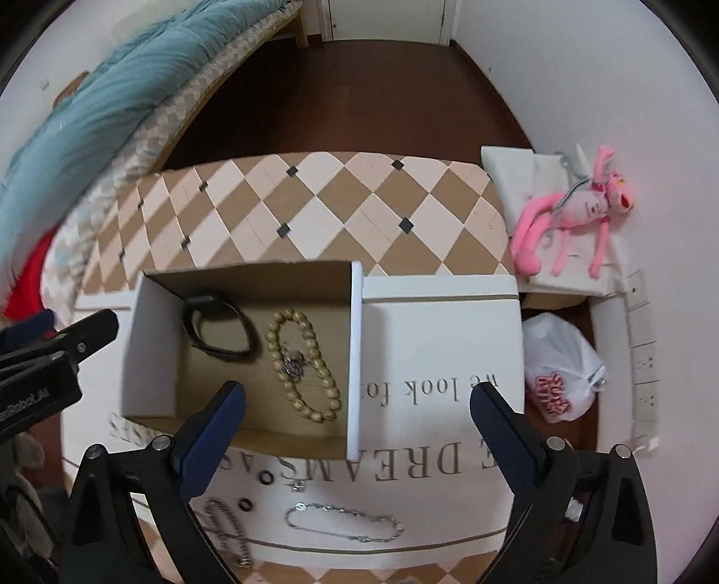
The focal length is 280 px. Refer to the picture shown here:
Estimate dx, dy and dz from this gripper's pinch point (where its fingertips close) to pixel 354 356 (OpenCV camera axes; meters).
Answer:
(-0.002, -0.008, 0.023)

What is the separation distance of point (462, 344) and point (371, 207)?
157mm

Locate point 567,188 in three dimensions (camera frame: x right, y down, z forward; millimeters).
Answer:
(576, -322, 544)

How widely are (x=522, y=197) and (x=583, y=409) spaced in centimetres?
53.9

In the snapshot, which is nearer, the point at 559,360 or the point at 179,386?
the point at 179,386

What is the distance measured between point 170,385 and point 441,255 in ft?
0.919

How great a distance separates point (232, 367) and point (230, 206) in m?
0.178

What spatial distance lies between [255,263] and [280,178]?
0.536 ft

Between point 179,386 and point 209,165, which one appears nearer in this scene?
point 179,386

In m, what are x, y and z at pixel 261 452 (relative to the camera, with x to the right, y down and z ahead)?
(-0.055, 0.085, 0.138)

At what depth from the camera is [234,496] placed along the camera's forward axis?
0.185 metres

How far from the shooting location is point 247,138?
3.112ft

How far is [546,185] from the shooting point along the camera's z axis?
1.846ft

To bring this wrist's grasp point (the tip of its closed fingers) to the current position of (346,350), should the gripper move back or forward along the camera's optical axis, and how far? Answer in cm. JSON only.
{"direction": "forward", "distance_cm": 9.2}

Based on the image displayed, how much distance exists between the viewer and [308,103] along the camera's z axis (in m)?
1.010

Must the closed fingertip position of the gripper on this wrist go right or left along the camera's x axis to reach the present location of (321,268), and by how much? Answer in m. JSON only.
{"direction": "left", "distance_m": 0.024}

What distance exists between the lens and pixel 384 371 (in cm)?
21.8

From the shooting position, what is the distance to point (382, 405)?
0.686ft

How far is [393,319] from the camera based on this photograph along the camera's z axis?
0.231 m

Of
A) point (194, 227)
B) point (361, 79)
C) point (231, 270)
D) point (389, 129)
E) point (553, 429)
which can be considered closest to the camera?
point (231, 270)

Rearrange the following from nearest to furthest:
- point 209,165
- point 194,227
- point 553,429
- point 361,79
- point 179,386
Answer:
1. point 179,386
2. point 194,227
3. point 209,165
4. point 553,429
5. point 361,79

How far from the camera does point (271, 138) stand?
36.92 inches

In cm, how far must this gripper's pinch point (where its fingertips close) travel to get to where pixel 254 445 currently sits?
8.8

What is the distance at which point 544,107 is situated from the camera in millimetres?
627

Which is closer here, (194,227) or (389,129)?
(194,227)

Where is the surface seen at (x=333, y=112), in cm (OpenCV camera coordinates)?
(-9.9, -83.0, 97.7)

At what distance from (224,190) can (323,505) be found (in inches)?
13.54
